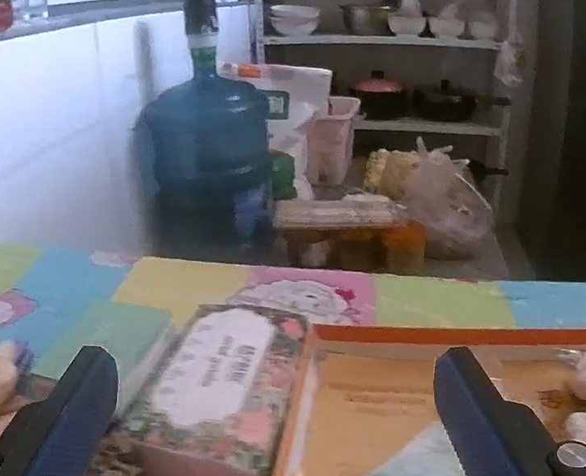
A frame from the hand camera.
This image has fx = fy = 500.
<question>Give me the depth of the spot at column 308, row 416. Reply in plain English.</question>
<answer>32.6 cm from the camera.</answer>
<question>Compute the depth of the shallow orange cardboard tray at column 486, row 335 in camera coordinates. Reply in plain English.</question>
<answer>Somewhere near 35.7 cm.</answer>
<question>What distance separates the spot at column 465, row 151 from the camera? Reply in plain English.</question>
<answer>Roughly 197.1 cm.</answer>
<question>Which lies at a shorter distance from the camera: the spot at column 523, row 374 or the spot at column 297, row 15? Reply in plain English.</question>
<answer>Pretty sure it's the spot at column 523, row 374.</answer>
